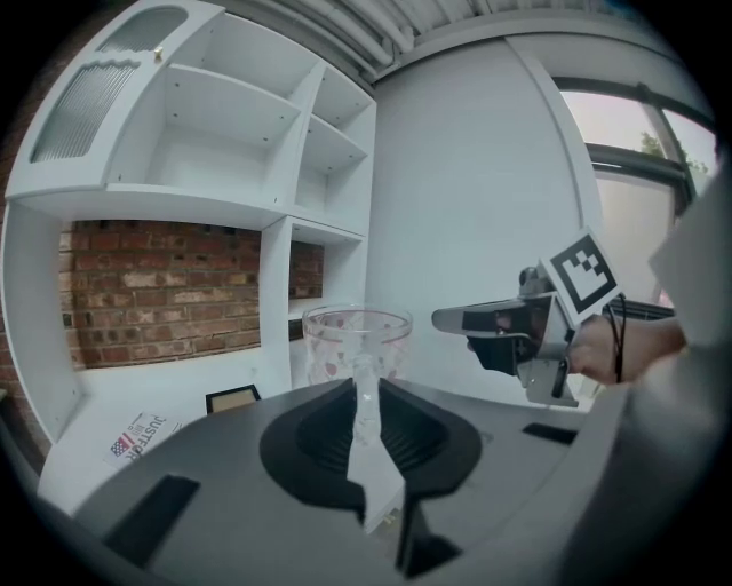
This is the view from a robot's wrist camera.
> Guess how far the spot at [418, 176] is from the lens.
80.8 centimeters, roughly.
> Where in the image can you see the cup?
[358, 338]
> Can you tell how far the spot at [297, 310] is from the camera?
The depth is 47.4 centimeters.
